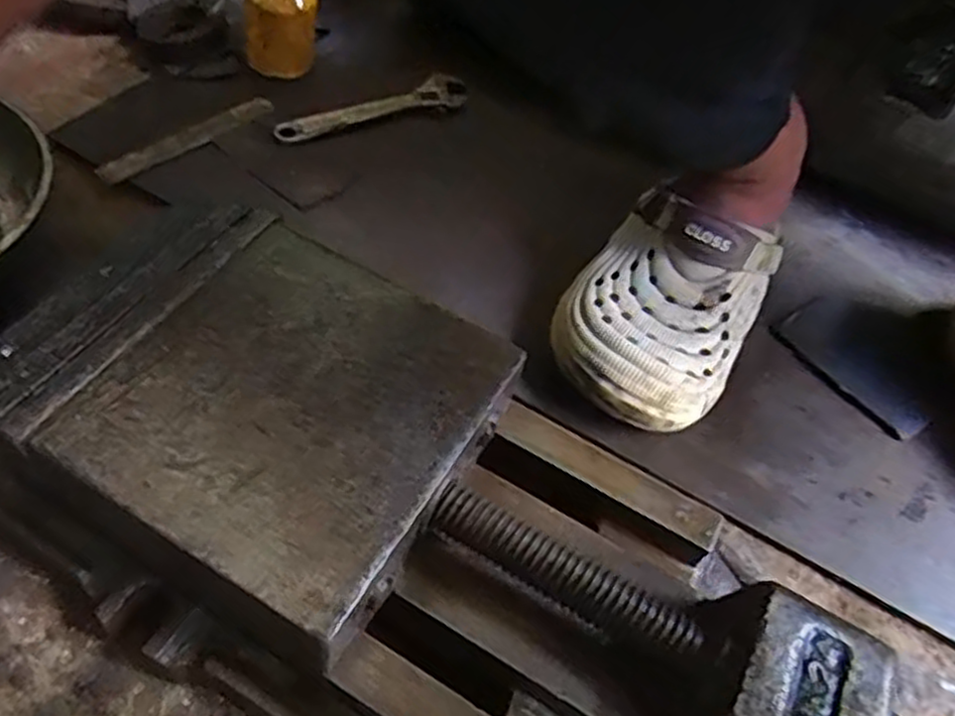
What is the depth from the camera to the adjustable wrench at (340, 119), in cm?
65.6
